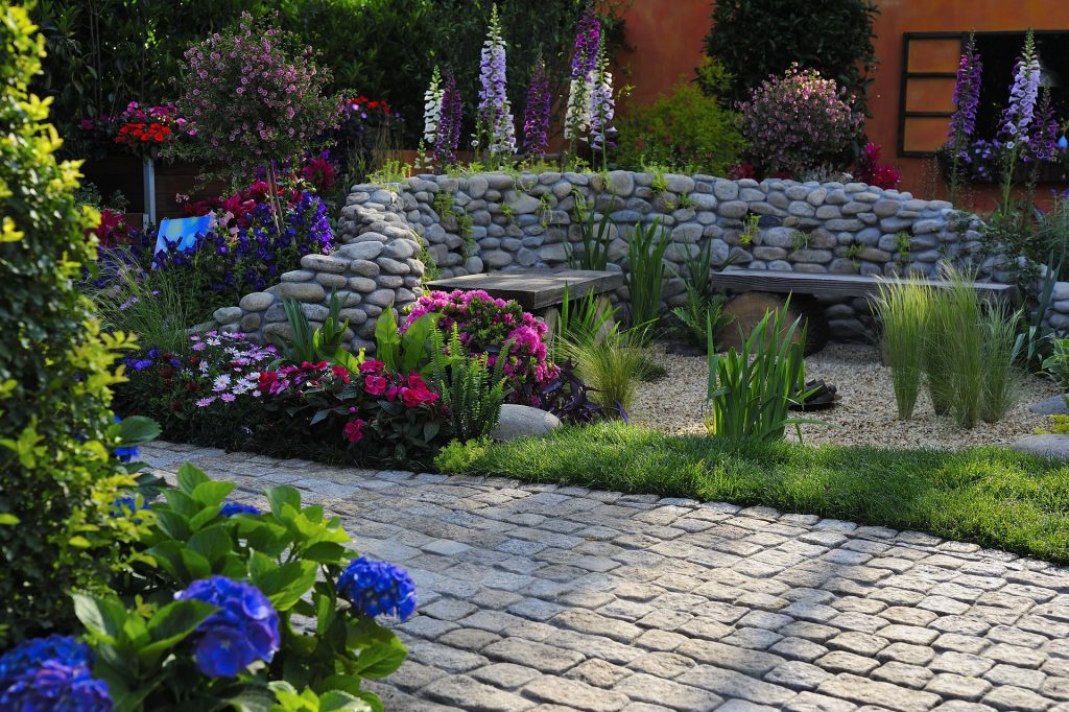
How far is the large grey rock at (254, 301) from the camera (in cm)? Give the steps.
Endpoints: (238, 303), (274, 299)
True size ≈ 20.9 cm
Apparent size = √((274 - 238)² + (303 - 299)²) = 36 px
Focal length ≈ 1120 px
Depth = focal length · true size / apparent size = 1120 · 20.9 / 36 = 650.2 cm
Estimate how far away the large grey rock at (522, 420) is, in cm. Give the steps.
Endpoints: (497, 420), (560, 425)
True size ≈ 32.3 cm
Apparent size = √((560 - 497)² + (425 - 420)²) = 63 px
Depth = focal length · true size / apparent size = 1120 · 32.3 / 63 = 574.2 cm
